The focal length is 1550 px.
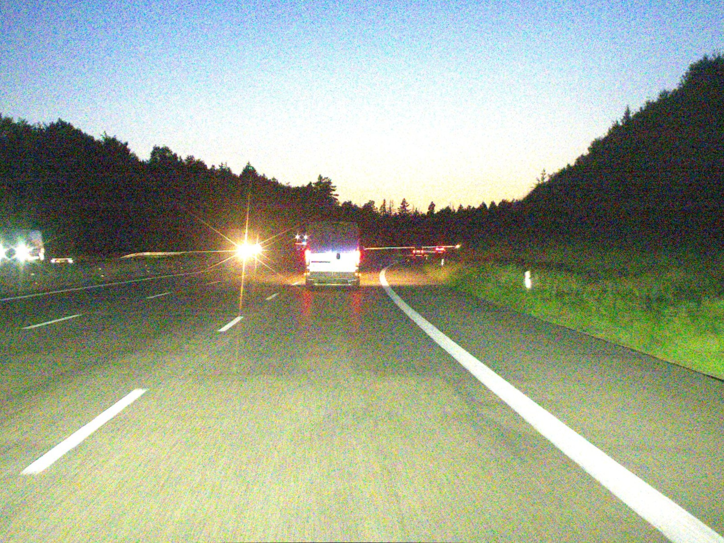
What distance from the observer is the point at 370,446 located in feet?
40.1

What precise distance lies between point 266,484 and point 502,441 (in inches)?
123

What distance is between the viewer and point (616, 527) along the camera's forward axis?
8.78 m

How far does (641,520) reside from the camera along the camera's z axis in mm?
8974

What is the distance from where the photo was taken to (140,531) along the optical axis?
8.54 meters

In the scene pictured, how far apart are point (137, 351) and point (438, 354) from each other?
443cm

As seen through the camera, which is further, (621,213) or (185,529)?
(621,213)

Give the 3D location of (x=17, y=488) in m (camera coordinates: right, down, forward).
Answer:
(-2.19, 1.38, 9.86)

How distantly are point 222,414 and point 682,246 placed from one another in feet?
99.3

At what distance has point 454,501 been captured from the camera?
9.69 m

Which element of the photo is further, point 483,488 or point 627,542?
point 483,488

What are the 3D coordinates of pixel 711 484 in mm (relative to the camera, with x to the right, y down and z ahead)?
(2351, 1423, 10496)

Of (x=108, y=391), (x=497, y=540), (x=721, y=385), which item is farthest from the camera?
(x=721, y=385)

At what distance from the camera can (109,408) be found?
14827mm

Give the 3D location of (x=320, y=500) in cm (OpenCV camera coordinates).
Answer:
(-26, 141, 963)

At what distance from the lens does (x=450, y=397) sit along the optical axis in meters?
16.5

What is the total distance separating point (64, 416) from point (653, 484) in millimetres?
5968

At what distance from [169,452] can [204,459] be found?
0.36 m

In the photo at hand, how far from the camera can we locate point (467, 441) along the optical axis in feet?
41.8

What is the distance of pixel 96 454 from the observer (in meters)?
11.5

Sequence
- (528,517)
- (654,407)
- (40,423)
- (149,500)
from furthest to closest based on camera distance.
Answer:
(654,407)
(40,423)
(149,500)
(528,517)

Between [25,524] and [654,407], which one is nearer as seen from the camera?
[25,524]

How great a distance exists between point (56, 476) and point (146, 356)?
11.4 metres
